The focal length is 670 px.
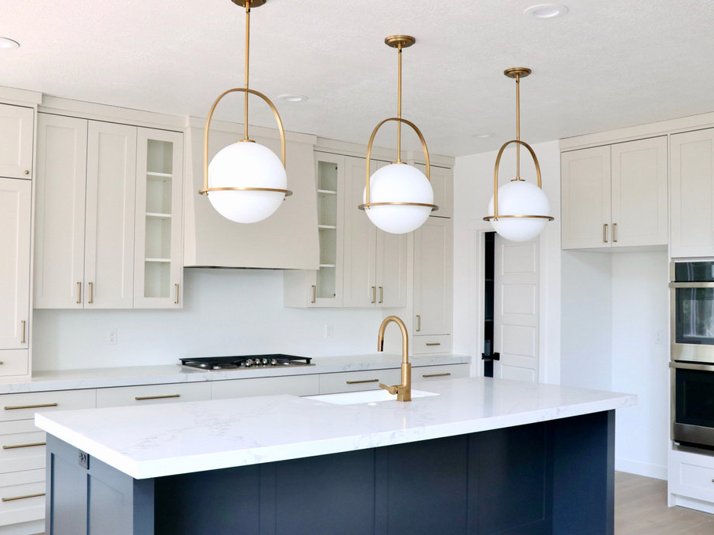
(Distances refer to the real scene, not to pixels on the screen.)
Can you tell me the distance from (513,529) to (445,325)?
2685 mm

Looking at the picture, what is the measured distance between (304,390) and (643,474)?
2660 millimetres

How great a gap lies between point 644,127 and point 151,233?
336 cm

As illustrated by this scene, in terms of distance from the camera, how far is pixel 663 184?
4.43m

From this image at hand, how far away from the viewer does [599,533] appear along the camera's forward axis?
3134mm

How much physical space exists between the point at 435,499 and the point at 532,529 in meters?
0.75

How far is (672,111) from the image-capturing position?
13.7 feet

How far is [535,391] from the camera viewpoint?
3199mm

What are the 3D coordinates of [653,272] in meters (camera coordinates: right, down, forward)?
(2.25, 0.04, 5.10)

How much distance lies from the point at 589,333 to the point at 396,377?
1.53 metres

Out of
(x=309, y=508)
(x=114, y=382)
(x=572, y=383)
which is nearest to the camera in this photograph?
(x=309, y=508)

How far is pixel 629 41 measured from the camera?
301 cm

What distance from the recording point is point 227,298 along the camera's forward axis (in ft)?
15.9

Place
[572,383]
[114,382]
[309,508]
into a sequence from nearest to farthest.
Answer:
[309,508], [114,382], [572,383]

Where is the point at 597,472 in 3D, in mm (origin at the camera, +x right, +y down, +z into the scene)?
(1135, 969, 3165)

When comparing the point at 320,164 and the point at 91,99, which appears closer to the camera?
the point at 91,99

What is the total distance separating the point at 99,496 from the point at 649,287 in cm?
431

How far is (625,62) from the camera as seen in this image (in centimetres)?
328

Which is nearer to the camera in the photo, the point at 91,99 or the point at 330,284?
the point at 91,99

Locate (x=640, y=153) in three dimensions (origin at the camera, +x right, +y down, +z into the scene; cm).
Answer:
(193, -77, 455)

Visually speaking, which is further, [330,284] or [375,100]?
[330,284]

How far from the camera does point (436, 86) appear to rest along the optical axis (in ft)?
12.1

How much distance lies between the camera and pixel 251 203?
2243 mm
